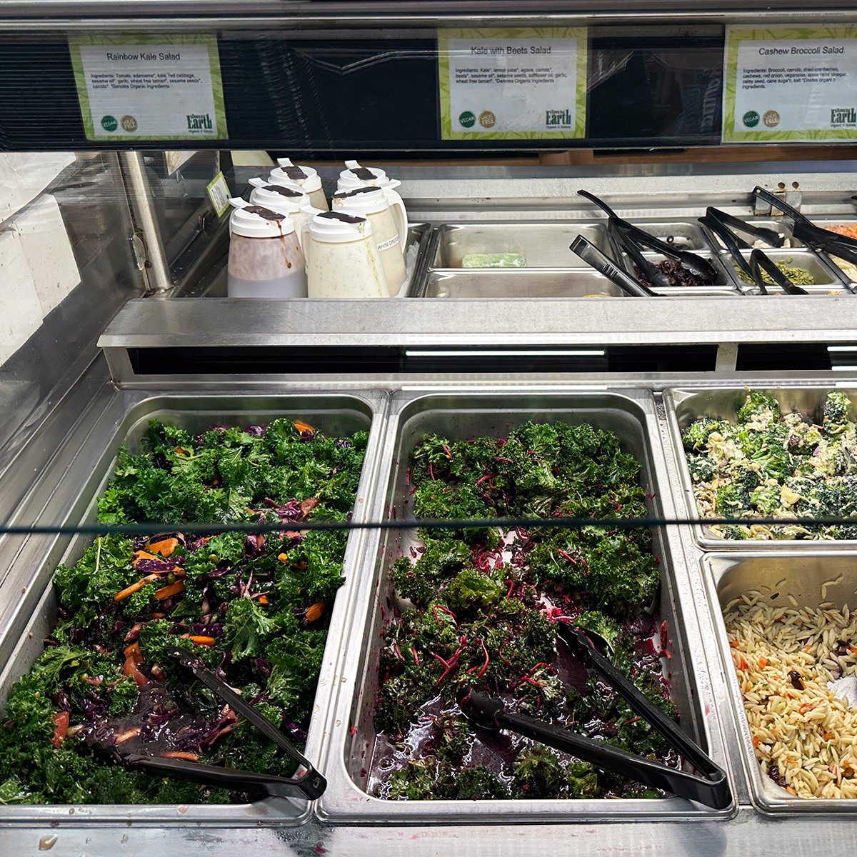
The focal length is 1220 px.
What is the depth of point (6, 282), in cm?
133.8
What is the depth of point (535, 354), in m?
1.489
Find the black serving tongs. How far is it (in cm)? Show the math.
Location: (608, 753)
Edge pixels: (471, 691), (728, 787)
Apparent size = √((728 - 471)² + (787 - 691)²) = 274 px
Actual size ≈ 23.6 cm
Distance from the camera = focal length × actual size / apparent size = 1220 × 23.6 / 274 = 105.1 cm
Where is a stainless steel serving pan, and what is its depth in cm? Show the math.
Location: (383, 596)
Edge pixels: (448, 819), (568, 394)
Apparent size = √((568 - 448)² + (819 - 394)²) = 442 px
Actual size ≈ 45.6 cm
Distance from the camera = focal length × actual size / apparent size = 1220 × 45.6 / 442 = 125.9 cm
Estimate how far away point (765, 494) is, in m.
1.398
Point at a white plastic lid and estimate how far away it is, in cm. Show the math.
Location: (258, 221)
Edge pixels: (230, 217), (294, 228)
Apparent size = √((294 - 230)² + (228 - 217)²) = 65 px
Actual size ≈ 8.3 cm
Distance from the camera = focal length × actual size / apparent size = 1220 × 8.3 / 65 = 155.8 cm
